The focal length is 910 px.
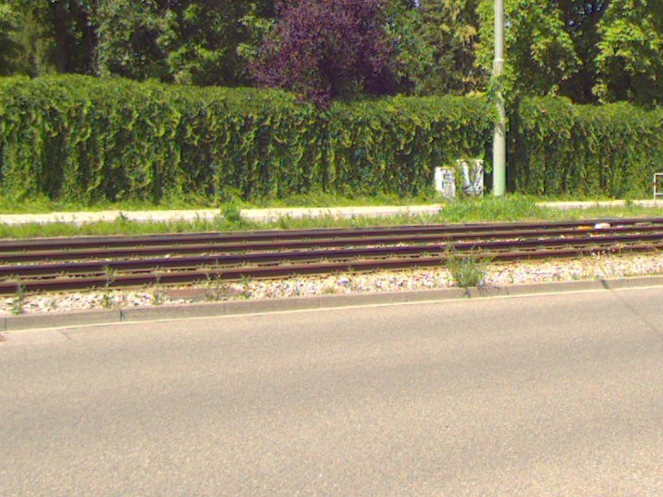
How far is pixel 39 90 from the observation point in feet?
65.8

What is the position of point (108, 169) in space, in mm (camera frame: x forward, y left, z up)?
(21157, 5193, 1787)

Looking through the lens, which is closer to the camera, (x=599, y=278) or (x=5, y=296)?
(x=5, y=296)

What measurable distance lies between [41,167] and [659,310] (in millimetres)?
15222

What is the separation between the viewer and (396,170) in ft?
82.9

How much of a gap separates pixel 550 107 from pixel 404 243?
15242mm

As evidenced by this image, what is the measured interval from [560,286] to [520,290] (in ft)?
1.99

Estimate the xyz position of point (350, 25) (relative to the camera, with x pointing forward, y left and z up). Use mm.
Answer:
(25893, -553, 6221)

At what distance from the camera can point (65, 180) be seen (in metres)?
20.7

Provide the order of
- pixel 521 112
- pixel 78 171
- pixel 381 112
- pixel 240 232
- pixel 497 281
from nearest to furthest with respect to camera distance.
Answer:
pixel 497 281, pixel 240 232, pixel 78 171, pixel 381 112, pixel 521 112

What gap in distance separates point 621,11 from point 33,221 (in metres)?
21.6

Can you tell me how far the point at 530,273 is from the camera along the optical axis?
1070 cm

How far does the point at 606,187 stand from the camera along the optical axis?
1166 inches

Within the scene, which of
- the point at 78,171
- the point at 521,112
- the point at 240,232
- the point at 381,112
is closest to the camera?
the point at 240,232

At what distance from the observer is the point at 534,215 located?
67.5 feet

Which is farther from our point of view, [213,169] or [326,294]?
[213,169]

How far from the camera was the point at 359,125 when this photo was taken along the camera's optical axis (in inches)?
960

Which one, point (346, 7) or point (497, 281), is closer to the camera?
point (497, 281)

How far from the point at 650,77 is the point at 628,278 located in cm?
2447

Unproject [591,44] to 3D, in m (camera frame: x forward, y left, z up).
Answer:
(32.94, -9.66, 7.25)

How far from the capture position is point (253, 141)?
22.8m

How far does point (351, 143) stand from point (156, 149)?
5.52 metres

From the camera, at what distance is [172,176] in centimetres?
2183
